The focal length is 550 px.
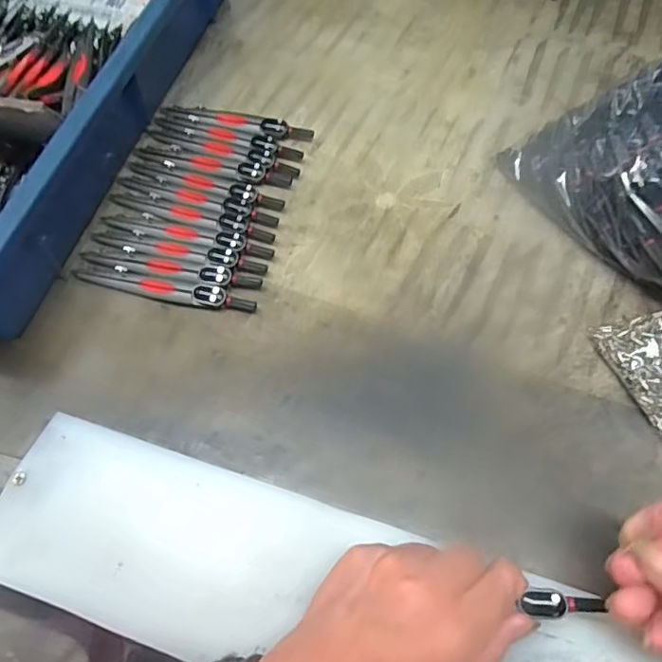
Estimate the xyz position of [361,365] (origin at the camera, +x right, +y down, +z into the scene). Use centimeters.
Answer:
(2.0, 2.3, 35.7)

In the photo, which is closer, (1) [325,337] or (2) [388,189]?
(1) [325,337]

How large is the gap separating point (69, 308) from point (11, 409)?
75mm

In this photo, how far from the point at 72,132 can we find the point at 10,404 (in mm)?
176

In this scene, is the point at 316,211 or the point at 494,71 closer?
the point at 316,211

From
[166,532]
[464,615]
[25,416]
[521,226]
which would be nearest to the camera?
[464,615]

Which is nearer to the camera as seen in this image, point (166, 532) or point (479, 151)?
point (166, 532)

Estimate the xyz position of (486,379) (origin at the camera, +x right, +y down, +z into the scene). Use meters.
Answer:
(0.099, 0.031, 0.350)

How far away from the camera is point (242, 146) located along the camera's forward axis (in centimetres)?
43.1

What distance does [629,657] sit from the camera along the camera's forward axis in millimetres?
265

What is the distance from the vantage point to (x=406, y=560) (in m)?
0.250

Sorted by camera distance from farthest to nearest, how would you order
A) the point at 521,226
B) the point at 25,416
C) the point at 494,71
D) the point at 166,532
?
the point at 494,71, the point at 521,226, the point at 25,416, the point at 166,532

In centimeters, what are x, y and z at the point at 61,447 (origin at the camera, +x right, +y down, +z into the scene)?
(-15.8, 6.8, 32.1)

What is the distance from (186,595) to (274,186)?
0.283 metres

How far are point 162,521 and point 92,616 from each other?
0.055 metres

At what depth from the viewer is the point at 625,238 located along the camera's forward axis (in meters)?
0.352

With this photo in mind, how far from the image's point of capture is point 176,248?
386 mm

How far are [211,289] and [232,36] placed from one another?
0.282 metres

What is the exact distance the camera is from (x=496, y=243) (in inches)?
15.69

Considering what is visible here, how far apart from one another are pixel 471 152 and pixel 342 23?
195mm

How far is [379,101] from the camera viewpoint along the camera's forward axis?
0.471 m

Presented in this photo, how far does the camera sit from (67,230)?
0.378 metres

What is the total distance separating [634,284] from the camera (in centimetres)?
37.8
